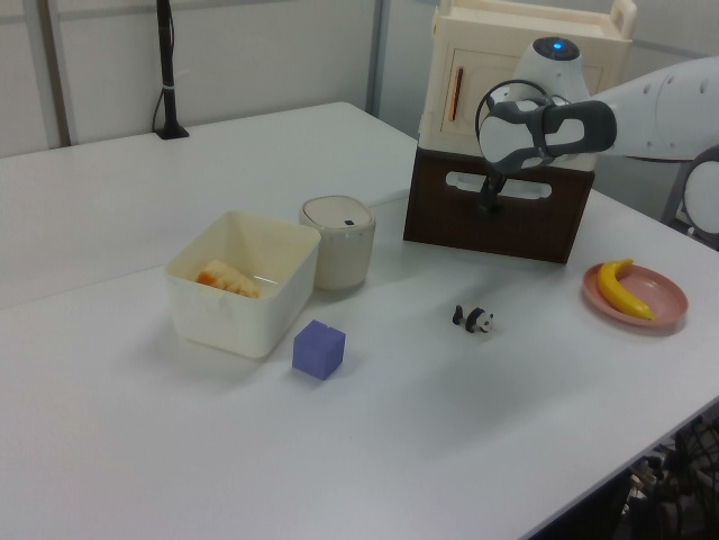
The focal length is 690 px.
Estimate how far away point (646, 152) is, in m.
0.788
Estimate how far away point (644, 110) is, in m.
0.763
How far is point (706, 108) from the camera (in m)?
0.691
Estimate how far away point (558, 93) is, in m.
0.984
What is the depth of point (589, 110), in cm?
80.8
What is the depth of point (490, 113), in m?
0.975
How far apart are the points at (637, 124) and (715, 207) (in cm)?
18.4
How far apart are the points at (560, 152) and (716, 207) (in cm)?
26.8
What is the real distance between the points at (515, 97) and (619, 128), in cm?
28.1
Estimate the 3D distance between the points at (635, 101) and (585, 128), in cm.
6.3
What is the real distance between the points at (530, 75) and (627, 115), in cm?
25.1
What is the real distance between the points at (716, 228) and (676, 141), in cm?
14.8
